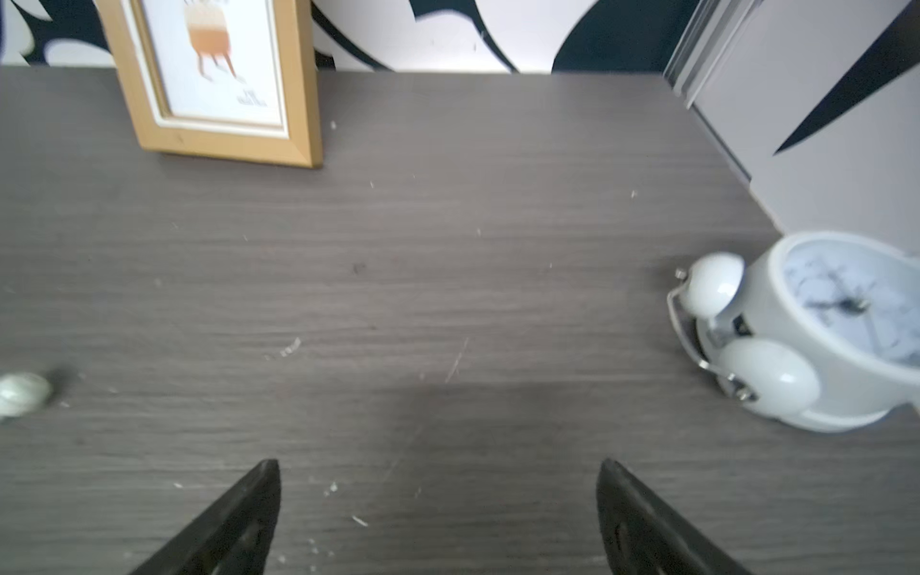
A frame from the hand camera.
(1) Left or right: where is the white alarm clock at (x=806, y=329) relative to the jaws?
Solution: Right
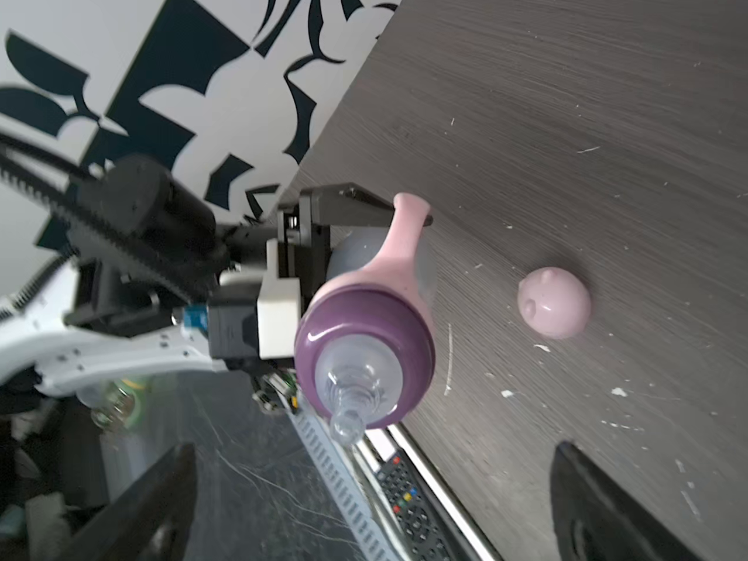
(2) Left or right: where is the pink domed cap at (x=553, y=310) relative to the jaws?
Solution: Right
